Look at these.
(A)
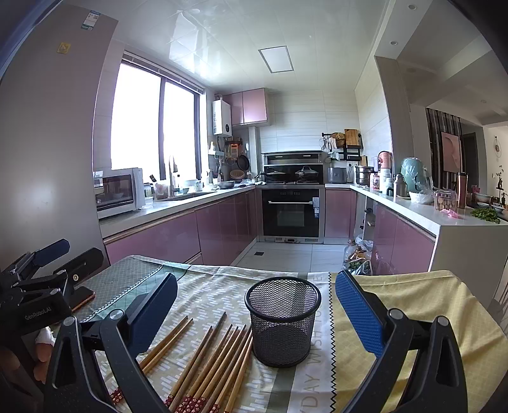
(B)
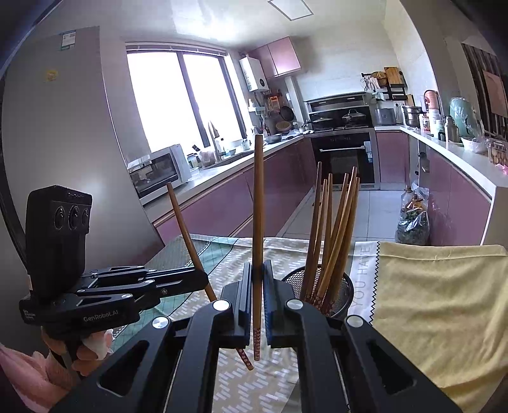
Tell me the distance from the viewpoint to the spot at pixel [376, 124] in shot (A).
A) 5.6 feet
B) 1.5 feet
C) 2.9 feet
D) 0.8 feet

A

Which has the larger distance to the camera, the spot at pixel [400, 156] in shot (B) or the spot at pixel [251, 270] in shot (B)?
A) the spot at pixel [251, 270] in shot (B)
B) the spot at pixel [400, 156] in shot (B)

B

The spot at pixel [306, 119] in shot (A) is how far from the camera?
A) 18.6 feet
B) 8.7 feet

B

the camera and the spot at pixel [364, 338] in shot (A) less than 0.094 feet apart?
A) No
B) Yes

A

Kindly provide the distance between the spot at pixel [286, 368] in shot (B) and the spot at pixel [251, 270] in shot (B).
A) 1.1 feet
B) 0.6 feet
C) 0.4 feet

B

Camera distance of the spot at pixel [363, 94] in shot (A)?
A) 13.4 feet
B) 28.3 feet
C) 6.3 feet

C

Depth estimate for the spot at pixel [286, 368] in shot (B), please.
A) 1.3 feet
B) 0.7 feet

B

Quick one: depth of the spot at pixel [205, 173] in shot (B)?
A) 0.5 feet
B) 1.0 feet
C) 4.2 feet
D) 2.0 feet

C

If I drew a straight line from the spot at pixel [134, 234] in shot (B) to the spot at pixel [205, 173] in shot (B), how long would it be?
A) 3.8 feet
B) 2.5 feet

B

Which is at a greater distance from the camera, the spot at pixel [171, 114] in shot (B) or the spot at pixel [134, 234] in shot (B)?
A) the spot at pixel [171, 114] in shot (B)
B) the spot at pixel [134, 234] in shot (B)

A

